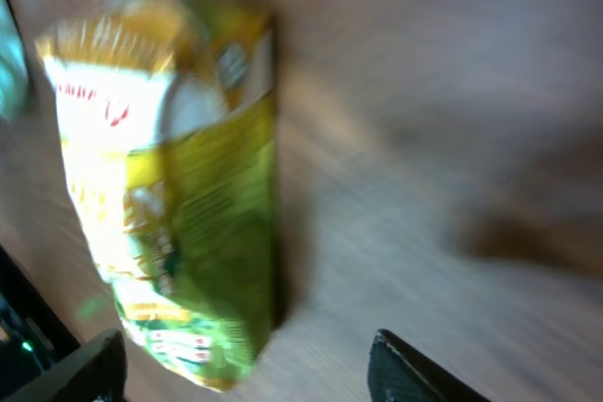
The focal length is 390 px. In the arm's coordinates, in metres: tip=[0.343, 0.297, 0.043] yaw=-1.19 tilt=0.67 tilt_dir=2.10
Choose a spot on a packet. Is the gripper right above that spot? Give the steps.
Packet: at (158, 67)
Spot straight below the gripper: (338, 253)
Offset right in the picture: about -0.032 m
Offset up in the picture: about 0.062 m
Picture right, in the arm's axes = (cos(yaw), sin(yaw)) = (cos(-1.19), sin(-1.19)) = (0.372, -0.928)
Picture up, in the arm's axes = (-sin(yaw), cos(yaw)) = (0.928, 0.372)
Move = offset right * picture right + offset up * picture up = -0.032 * (0.372, -0.928) + 0.062 * (0.928, 0.372) = (0.046, 0.053) m
New position = tip + move = (0.343, 0.297) + (0.046, 0.053) = (0.389, 0.350) m
Length of the move = sqrt(0.046^2 + 0.053^2) = 0.070 m
Lined up (within 0.02 m)? 0.070 >= 0.02, so no
